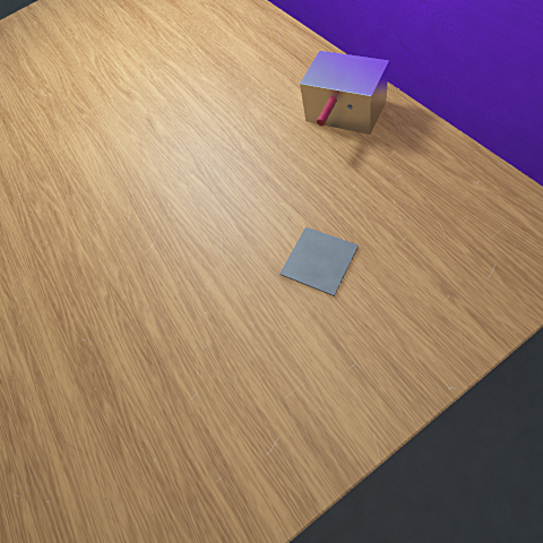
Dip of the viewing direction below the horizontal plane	61°
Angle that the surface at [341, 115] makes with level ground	90°
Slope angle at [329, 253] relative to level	0°
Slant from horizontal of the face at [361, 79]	0°
